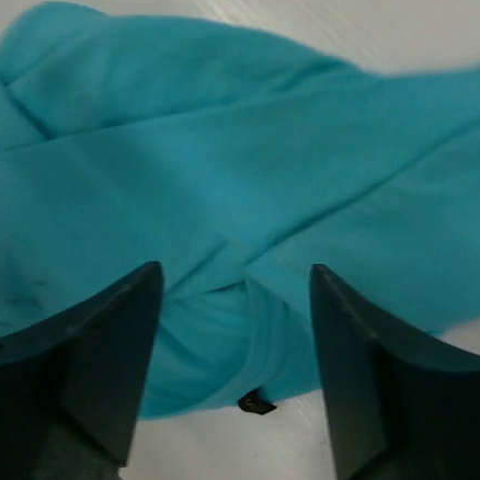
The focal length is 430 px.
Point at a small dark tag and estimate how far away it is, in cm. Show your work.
Location: (252, 403)
Edges: (245, 395), (264, 413)
Size in the image = √((264 − 245)² + (413 − 395)²) = 26 px
True size ≈ 1.5 cm
Distance = focal length × true size / size in the image = 430 × 1.5 / 26 = 24.8 cm
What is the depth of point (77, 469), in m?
0.08
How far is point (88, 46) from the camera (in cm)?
26.6
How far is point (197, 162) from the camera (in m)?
0.25
